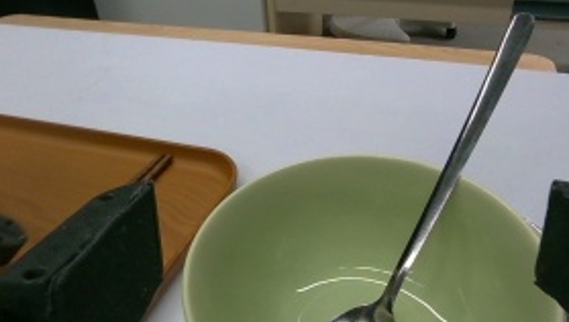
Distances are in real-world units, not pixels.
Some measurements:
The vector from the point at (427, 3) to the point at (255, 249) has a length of 135.6 centimetres.
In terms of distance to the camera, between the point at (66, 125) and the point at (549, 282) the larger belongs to the point at (66, 125).
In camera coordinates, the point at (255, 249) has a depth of 18.2 centimetres.
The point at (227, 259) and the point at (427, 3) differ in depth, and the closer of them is the point at (227, 259).
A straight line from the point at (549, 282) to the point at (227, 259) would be 11.2 centimetres long.
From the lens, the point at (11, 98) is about 42.2 centimetres away.
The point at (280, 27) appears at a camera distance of 161.6 centimetres.
